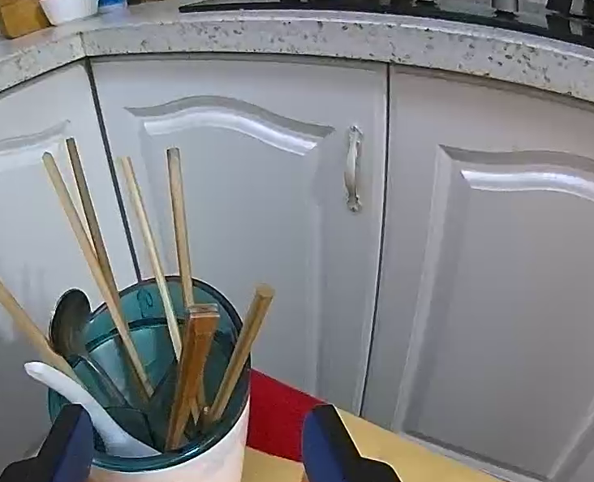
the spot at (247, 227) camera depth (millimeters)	719
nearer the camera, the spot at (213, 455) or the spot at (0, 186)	spot at (213, 455)
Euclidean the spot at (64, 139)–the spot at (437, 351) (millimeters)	622
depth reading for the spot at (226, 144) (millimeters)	658
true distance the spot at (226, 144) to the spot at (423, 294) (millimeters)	324
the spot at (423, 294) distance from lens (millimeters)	639
